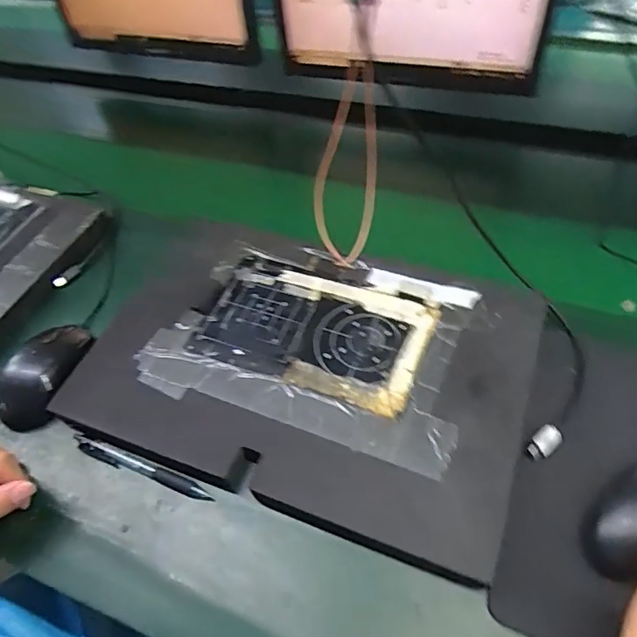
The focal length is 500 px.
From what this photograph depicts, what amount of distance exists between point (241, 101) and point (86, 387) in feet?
1.83

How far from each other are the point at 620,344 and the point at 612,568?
0.19 meters

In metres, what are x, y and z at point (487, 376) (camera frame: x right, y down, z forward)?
(0.143, 0.049, 0.423)

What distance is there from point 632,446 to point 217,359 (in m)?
0.35

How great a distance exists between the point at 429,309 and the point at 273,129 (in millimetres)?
473

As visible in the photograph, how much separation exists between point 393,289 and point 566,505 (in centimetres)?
22.7

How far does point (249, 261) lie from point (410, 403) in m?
0.22

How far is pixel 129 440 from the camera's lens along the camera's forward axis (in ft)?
1.35

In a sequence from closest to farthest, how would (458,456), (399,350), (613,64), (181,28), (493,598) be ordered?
(493,598), (458,456), (399,350), (181,28), (613,64)

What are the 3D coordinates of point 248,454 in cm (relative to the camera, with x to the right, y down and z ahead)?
(-5.6, 10.9, 40.1)

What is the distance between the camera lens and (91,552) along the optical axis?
38.1 centimetres

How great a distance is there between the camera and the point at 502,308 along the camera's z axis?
1.520 feet

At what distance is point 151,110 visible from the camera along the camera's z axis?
2.747 ft

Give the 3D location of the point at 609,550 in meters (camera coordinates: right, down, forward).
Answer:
(0.204, 0.163, 0.351)

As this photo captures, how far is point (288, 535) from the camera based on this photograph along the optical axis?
380 millimetres

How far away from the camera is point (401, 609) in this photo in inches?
13.67

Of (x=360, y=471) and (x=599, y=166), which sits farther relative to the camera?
(x=599, y=166)

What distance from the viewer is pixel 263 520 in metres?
0.39

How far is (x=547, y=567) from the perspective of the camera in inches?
13.76

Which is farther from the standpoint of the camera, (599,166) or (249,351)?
(599,166)

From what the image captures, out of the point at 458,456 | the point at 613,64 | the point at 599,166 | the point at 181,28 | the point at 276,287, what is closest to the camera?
the point at 458,456

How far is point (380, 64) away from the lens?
0.67m
